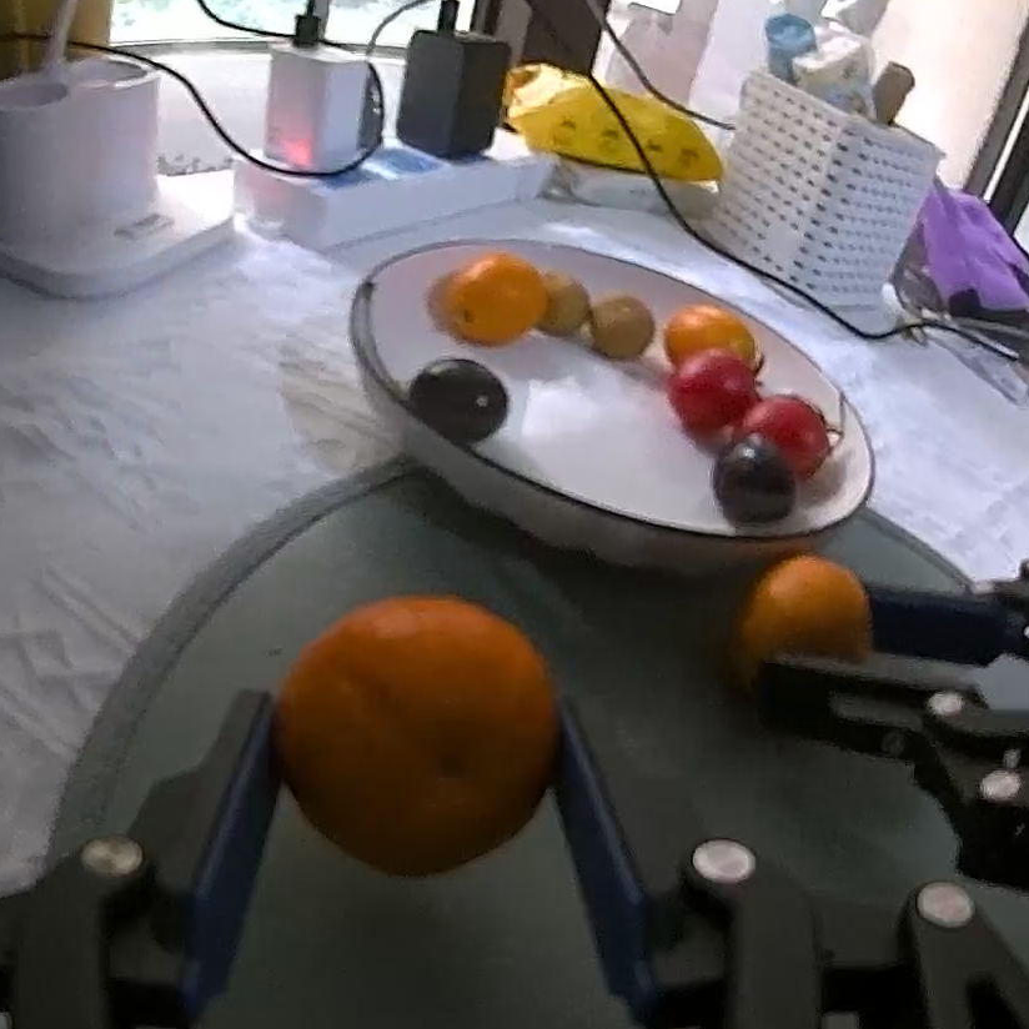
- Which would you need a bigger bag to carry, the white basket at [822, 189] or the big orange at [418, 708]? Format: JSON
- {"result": "the white basket"}
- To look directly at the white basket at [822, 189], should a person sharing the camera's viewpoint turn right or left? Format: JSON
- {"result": "right"}
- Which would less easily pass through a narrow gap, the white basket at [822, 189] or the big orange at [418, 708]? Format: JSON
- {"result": "the white basket"}
